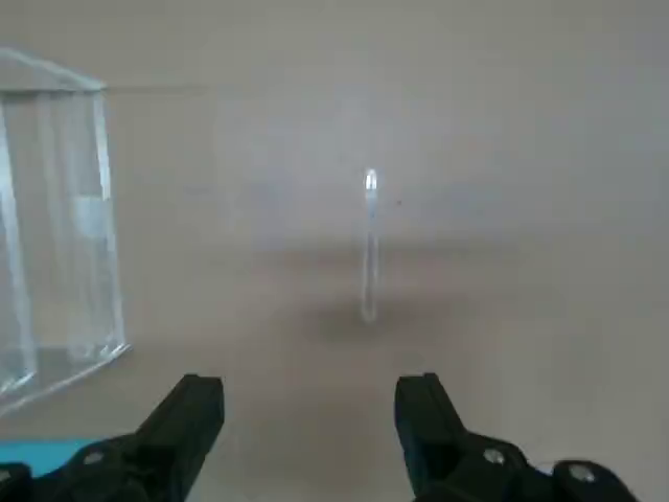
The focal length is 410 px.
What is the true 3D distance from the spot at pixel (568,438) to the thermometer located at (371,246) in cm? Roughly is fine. 35
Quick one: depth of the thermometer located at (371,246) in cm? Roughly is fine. 48
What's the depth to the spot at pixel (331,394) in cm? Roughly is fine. 50
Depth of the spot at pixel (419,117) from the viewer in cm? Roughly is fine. 45
